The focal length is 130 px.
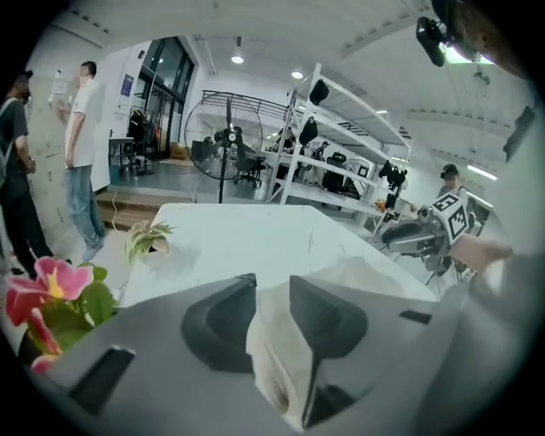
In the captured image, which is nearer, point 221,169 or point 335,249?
point 335,249

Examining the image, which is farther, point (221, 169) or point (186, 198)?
point (186, 198)

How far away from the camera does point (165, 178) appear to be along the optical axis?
1964 mm

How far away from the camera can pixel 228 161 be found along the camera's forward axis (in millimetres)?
1150

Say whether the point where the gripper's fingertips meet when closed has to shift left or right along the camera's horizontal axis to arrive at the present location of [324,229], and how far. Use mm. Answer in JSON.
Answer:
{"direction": "right", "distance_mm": 195}

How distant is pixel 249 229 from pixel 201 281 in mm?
202

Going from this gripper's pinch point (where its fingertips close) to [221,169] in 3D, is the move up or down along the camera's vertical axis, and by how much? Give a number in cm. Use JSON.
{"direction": "up", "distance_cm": 48.7}

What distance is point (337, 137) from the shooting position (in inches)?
56.56

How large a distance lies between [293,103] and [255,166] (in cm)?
140.9

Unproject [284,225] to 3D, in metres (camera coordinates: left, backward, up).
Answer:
(-0.045, -0.440, -0.036)

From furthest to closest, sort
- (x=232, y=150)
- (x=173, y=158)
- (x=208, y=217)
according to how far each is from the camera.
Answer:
(x=173, y=158) > (x=232, y=150) > (x=208, y=217)

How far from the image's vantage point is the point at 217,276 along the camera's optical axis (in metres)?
0.20

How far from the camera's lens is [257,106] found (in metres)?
5.35

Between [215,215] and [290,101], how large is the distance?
1.78 meters

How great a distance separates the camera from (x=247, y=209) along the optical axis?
1.598 ft

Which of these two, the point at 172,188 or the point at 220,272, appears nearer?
the point at 220,272

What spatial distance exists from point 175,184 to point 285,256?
2.30 m

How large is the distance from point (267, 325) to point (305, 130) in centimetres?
128.7

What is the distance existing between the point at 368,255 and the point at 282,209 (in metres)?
0.39

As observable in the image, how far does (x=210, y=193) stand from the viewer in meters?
1.77

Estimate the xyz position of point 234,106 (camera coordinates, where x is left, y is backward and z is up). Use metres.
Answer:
(0.327, -0.905, 0.956)

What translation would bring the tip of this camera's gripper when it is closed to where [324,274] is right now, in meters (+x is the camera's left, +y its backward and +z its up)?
(-0.110, -0.153, -0.082)

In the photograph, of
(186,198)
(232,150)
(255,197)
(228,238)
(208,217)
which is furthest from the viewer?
(255,197)

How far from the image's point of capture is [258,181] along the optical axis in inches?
109.49

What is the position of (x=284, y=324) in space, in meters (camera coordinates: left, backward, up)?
(-0.019, -0.155, -0.162)

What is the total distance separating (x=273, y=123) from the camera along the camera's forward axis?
586.0cm

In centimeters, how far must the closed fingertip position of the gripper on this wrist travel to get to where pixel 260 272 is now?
14.6
